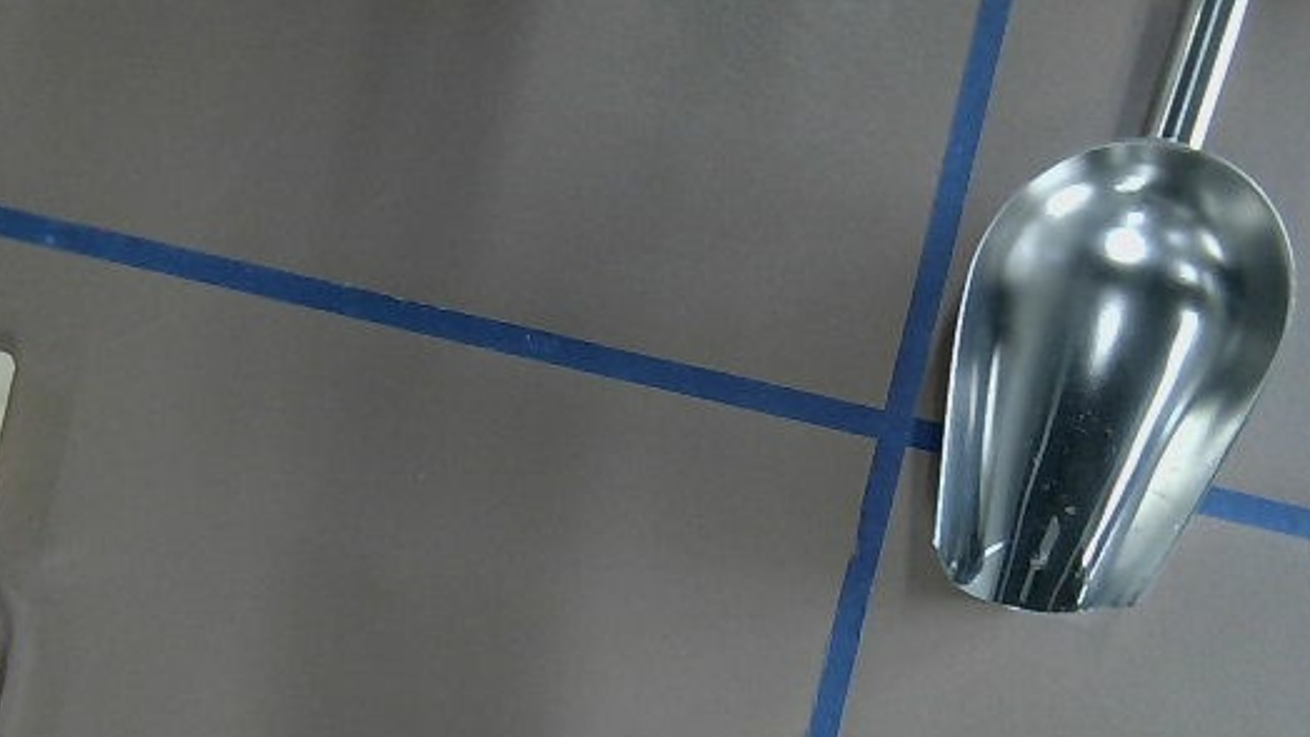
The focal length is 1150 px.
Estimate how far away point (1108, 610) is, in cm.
38.8
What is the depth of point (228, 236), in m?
0.381
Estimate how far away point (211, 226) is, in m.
0.380
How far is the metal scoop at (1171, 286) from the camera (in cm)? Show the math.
True size ≈ 9.3 cm
Edges: (995, 214), (1284, 333)
Size in the image = √((1284 − 995)² + (333 − 214)²) = 313 px
Distance from the camera = focal length × true size / size in the image = 1150 × 9.3 / 313 = 34.2 cm
